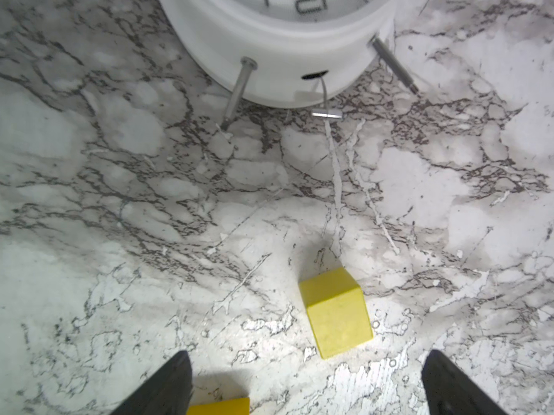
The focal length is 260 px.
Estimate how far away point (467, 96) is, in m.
0.16
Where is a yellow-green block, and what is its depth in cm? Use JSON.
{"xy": [332, 292], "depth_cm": 13.2}
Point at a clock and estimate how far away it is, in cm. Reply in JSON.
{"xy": [278, 38], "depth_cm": 8.7}
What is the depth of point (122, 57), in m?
0.12
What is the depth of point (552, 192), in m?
0.18
